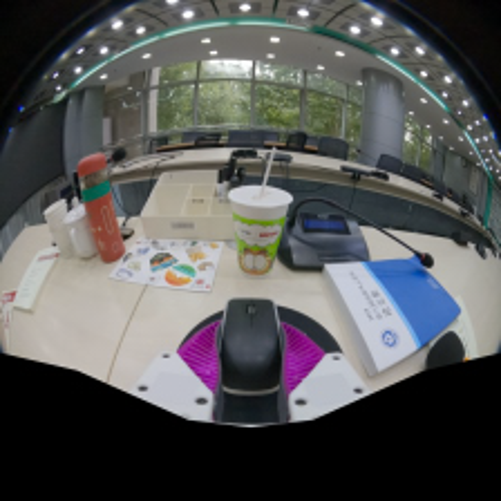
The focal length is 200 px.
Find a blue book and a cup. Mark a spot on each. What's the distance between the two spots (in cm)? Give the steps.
Blue book: pixel (394, 309), depth ~ 23.2 cm
Cup: pixel (258, 220), depth ~ 25.6 cm
Gap across the image ~ 25.3 cm
Depth gap = 25.6 - 23.2 = 2.4 cm
Distance = sqrt(gap across the image**2 + depth gap**2) = sqrt(25.3**2 + 2.4**2) = 25.4 cm
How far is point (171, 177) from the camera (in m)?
0.47
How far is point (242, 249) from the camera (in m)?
0.30
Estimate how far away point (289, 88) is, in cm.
369.5
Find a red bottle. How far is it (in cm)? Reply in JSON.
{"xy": [92, 171], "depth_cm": 23.5}
